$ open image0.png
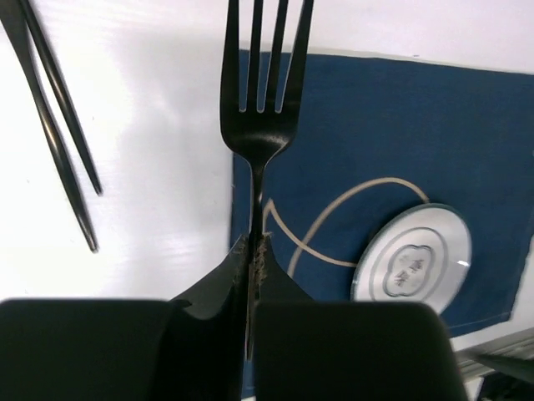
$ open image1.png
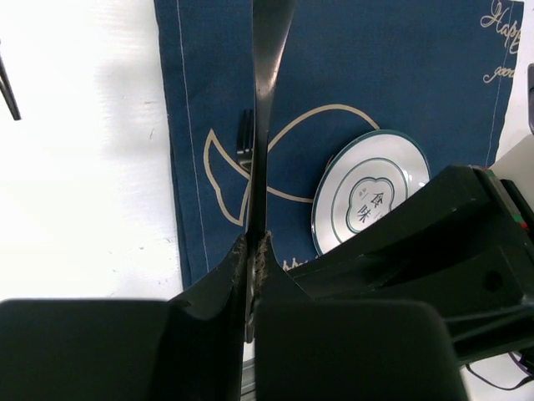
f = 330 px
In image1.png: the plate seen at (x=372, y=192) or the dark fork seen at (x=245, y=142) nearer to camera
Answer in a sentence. Out of the plate seen at (x=372, y=192) and the dark fork seen at (x=245, y=142), closest to the camera is the dark fork.
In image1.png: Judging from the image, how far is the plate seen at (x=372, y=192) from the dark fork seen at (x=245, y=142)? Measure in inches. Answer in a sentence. The segment joining the plate seen at (x=372, y=192) and the dark fork seen at (x=245, y=142) has a length of 7in.
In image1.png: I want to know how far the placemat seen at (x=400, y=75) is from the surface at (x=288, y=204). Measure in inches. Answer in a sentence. The estimated distance from the surface at (x=288, y=204) to the placemat seen at (x=400, y=75) is 8in.
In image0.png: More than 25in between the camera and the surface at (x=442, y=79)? Nope.
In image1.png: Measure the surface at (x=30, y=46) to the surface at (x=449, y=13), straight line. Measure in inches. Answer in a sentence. The actual distance between the surface at (x=30, y=46) and the surface at (x=449, y=13) is close to 17in.
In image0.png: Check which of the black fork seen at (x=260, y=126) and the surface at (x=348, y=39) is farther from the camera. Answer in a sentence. Comparing the black fork seen at (x=260, y=126) with the surface at (x=348, y=39), the object at greater depth is the surface at (x=348, y=39).
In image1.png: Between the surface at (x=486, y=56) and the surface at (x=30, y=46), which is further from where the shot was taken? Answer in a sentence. Checking the surface at (x=30, y=46) against the surface at (x=486, y=56), the farther from the camera turns out to be the surface at (x=486, y=56).
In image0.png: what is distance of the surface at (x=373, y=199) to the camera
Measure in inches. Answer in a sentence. Judging by eye, the surface at (x=373, y=199) is 14in from the camera.
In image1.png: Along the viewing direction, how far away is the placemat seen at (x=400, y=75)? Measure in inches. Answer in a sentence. Measured from the camera, the placemat seen at (x=400, y=75) is 15in away.
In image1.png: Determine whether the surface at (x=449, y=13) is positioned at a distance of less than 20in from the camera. Yep.
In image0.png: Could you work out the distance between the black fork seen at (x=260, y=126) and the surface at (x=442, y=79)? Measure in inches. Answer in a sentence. Measured point to point, the black fork seen at (x=260, y=126) and the surface at (x=442, y=79) are 12in apart.
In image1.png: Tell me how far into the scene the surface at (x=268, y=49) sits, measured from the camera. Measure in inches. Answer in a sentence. The camera sees the surface at (x=268, y=49) at a depth of 4in.
